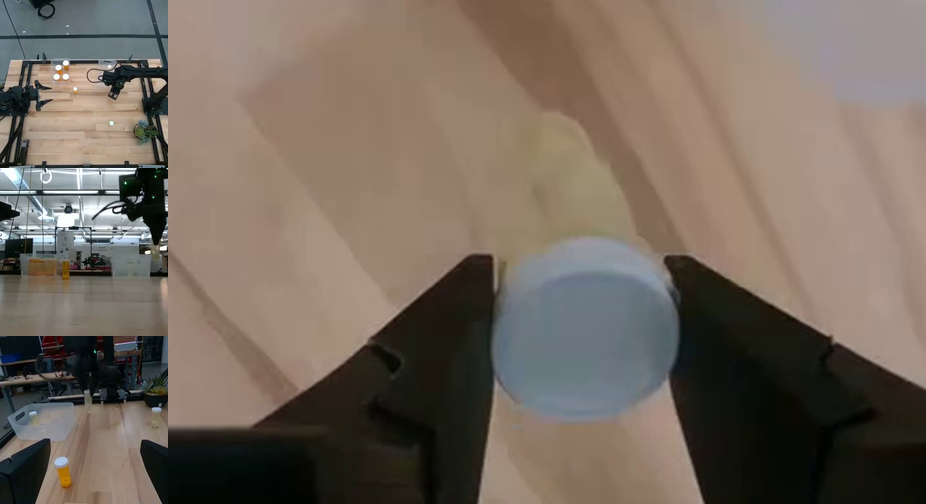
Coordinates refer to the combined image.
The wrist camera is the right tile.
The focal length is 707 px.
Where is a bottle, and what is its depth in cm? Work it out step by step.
Pixel: (581, 329)
Edges: (501, 260), (670, 277)
Apparent size = √((670 - 501)² + (277 - 260)²) = 170 px
Actual size ≈ 2.4 cm
Distance = focal length × actual size / apparent size = 707 × 2.4 / 170 = 10.0 cm
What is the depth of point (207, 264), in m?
0.22
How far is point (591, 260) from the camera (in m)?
0.09
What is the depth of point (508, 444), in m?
0.26
